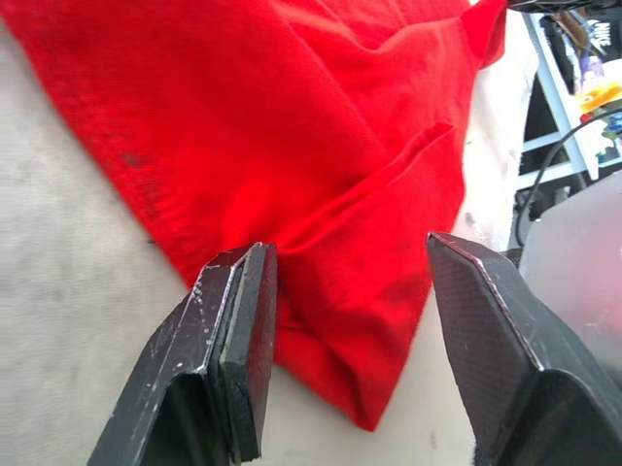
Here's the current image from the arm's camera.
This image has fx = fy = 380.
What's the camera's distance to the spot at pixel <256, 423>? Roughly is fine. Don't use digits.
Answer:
sixty-three millimetres
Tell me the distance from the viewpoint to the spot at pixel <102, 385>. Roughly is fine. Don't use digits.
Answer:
seventy-one millimetres
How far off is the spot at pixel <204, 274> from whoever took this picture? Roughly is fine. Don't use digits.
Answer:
sixty-eight millimetres
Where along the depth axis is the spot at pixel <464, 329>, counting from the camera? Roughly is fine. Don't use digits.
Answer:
seventy-four millimetres
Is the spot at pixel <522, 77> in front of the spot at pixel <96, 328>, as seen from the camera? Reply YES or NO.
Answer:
NO
